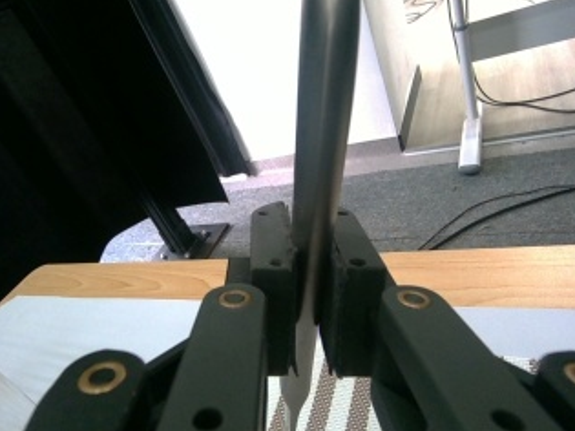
Q: Estimate the distance between the camera and the knife near (324, 132). Report lengths in m. Answer in a sentence.
A: Its depth is about 0.07 metres.
Q: What is the distance between the camera and point (205, 174)? Report lengths in m. Tell me briefly.
A: 1.44 metres, roughly.
Q: I need the actual distance from point (364, 134) to the knife near (324, 132), not the on-screen one. Report lengths in m. Answer in a sentence.
A: It comes to 1.70 metres.
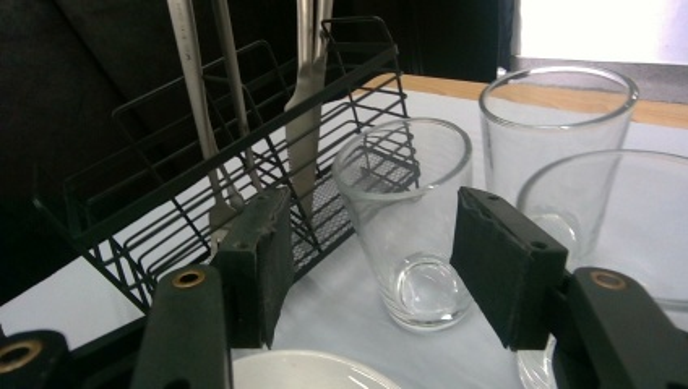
Q: Estimate the distance between the camera and point (664, 159). Report lengths in m. Answer in a sentence.
A: Its depth is about 0.12 metres.
Q: What is the distance between the camera and point (88, 339)? Report lengths in m. Tell me briefly.
A: 0.28 metres, roughly.
Q: I need the actual distance from point (664, 159) to point (393, 161), not the on-screen one. Report lengths in m. Answer in a sentence.
A: It comes to 0.11 metres.
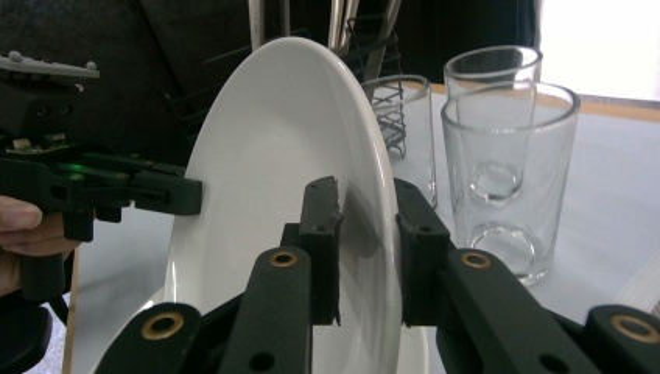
Q: Estimate the distance between the camera and point (214, 148). Report lengths in m. Answer in a sentence.
A: Its depth is about 0.21 metres.
Q: What is the distance between the camera and point (581, 253)? Report lengths in m. Tell me briefly.
A: 0.21 metres, roughly.
Q: I need the actual distance from the plate near (273, 156) to point (214, 148), not the on-screen one. Report lengths in m. Answer in a sentence.
A: It comes to 0.05 metres.
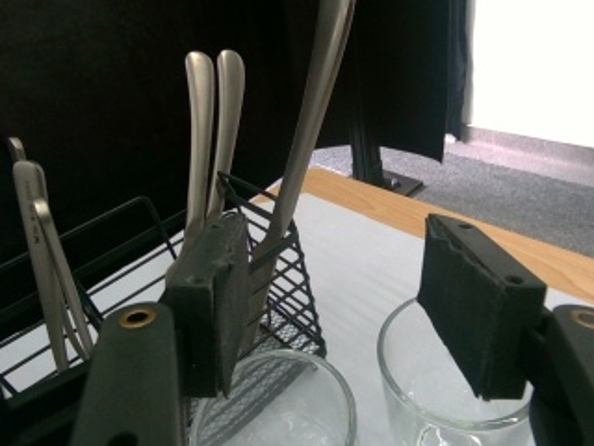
Q: Estimate the distance between the camera and point (528, 175). Report lengths in m. Answer in a sentence.
A: Its depth is about 1.52 metres.
Q: What is the distance between the camera and point (477, 71)? Report lengths in m. Tell me briefly.
A: 1.66 metres, roughly.
Q: I need the actual distance from point (199, 104) to point (197, 341), not the on-screen one. Report lengths in m. Answer in a sentence.
A: It comes to 0.20 metres.
